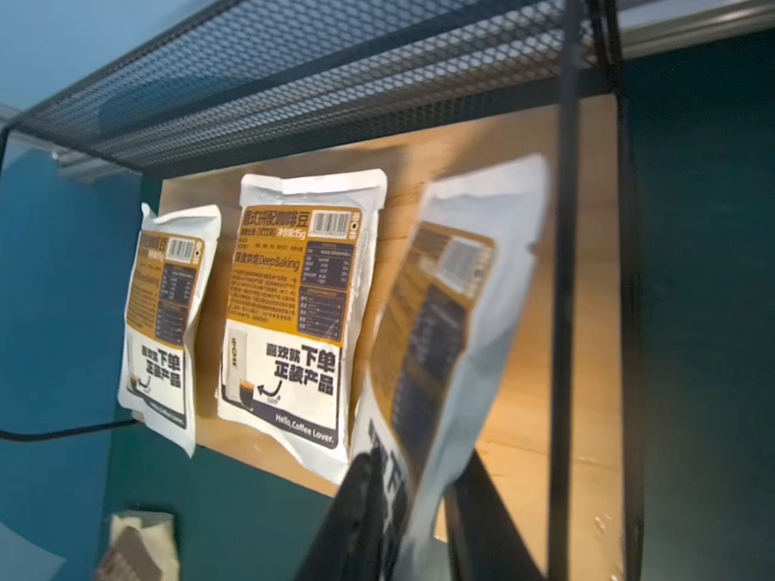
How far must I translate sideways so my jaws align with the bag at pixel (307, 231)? left 4.7 centimetres
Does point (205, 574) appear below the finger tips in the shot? yes
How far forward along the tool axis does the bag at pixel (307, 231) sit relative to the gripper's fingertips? ~10.7 centimetres
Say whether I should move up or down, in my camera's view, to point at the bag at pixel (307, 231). up
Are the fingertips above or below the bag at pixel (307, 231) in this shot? below
